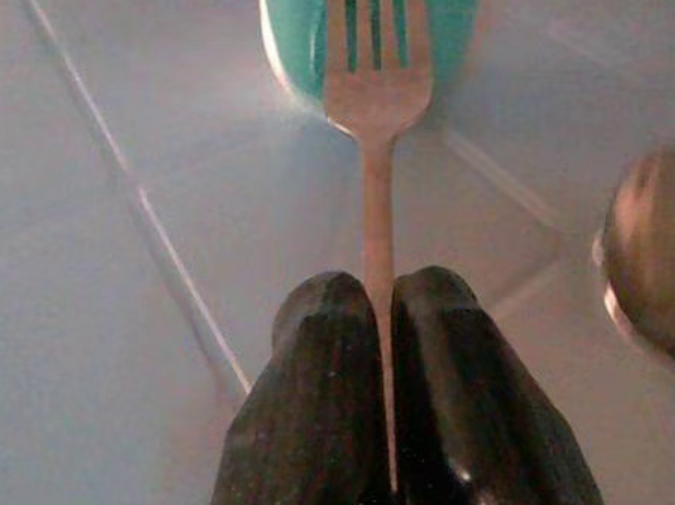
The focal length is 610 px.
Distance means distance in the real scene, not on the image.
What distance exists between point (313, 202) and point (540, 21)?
17.6 centimetres

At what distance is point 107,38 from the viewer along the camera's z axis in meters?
0.26

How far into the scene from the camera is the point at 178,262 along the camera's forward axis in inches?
6.32

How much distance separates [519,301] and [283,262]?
0.06 m

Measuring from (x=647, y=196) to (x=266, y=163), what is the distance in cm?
10.9

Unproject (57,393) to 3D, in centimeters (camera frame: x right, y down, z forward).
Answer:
(-5.9, 3.0, 13.0)

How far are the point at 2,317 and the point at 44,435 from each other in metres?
0.04

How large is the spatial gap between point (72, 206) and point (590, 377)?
0.14 meters

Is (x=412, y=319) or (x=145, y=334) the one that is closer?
(x=412, y=319)

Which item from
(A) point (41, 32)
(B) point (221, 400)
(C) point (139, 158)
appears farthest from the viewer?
(A) point (41, 32)

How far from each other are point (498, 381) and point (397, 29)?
0.12 metres

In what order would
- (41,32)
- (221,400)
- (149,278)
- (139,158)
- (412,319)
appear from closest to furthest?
(412,319), (221,400), (149,278), (139,158), (41,32)

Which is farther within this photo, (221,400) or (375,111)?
(375,111)

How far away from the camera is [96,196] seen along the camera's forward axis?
0.18 metres

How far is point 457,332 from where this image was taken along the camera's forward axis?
0.239ft

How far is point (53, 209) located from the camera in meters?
0.17

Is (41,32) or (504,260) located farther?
(41,32)

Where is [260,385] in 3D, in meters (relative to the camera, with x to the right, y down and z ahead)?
(-0.009, 0.016, 0.071)

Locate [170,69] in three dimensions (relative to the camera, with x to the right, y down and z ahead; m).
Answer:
(-0.065, -0.071, 0.240)

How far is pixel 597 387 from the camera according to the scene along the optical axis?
13.2 cm

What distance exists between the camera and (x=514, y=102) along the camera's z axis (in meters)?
0.23

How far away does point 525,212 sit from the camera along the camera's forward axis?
0.584 feet

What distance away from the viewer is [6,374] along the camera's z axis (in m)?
0.13
